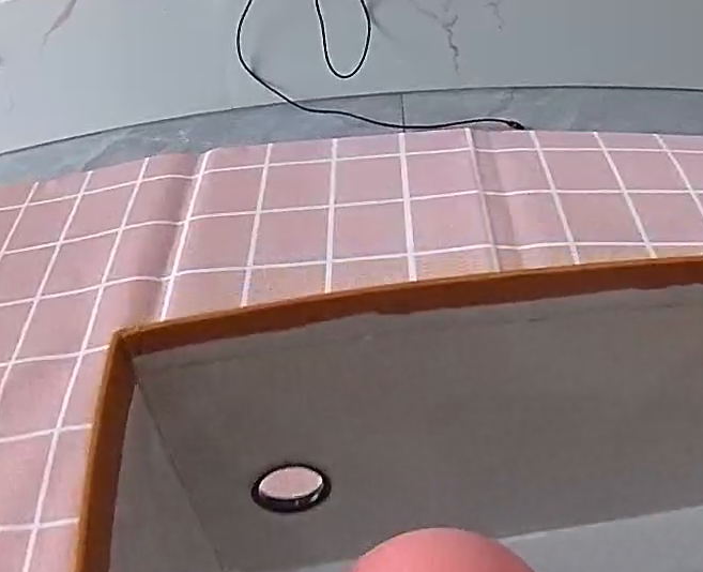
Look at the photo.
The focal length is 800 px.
The z-distance from the camera to the orange-rimmed box located at 103,438 is 0.157 metres.
The spot at pixel 388,295 sits 0.181 metres from the camera.
Of the spot at pixel 368,426 and the spot at pixel 55,40, the one in front from the camera's view is the spot at pixel 368,426.
The range from the camera to the spot at pixel 428,328 is 0.188 metres.
Relative to the camera, the spot at pixel 181,365 sits at a depth of 0.186 metres.
Of the spot at pixel 687,425 and the spot at pixel 64,453, the more remote from the camera is the spot at pixel 64,453.
